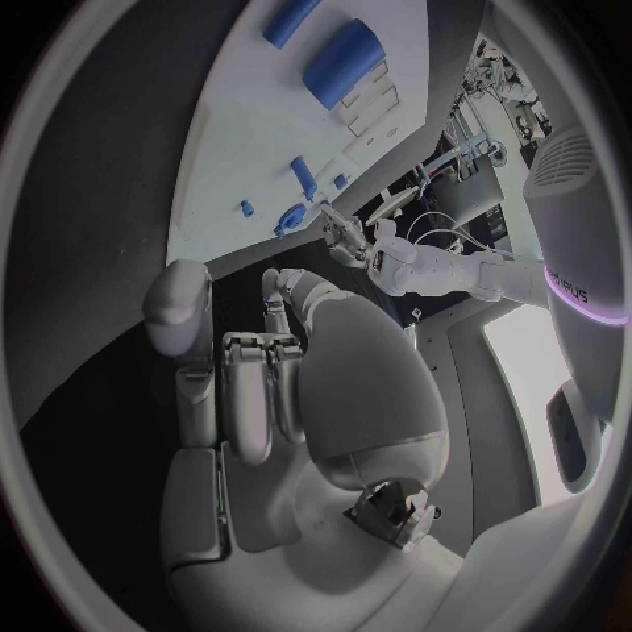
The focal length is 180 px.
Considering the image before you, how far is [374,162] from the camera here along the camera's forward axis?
12.46 inches

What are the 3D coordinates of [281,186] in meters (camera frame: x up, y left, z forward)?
(0.134, 0.039, 0.206)

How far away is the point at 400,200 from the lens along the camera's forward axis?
1378mm

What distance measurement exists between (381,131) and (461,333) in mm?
2745

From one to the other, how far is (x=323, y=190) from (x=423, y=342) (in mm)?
2925

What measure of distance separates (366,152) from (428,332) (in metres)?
3.014

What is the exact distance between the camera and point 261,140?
0.387 feet

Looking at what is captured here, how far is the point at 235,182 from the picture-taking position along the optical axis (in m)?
0.141

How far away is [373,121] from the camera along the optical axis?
17.1 centimetres

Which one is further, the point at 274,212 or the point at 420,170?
the point at 420,170

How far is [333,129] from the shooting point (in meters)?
0.162

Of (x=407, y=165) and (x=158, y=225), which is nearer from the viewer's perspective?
(x=158, y=225)

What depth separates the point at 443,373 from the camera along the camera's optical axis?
1.917 meters

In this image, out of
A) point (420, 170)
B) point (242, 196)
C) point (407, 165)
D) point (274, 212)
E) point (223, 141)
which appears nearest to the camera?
point (223, 141)

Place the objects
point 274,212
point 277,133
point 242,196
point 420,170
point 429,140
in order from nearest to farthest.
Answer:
point 277,133
point 242,196
point 274,212
point 429,140
point 420,170

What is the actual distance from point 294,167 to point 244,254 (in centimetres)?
23.9

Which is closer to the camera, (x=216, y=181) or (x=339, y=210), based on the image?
(x=216, y=181)

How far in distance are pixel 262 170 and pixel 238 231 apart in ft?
0.351

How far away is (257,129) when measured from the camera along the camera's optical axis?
106mm

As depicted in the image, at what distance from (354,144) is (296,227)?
0.241 m

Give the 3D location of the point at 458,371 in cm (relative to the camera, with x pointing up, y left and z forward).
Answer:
(-57.1, -184.1, 172.4)

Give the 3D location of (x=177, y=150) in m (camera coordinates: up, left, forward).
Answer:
(0.100, 0.102, 0.089)

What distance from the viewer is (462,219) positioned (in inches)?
41.44
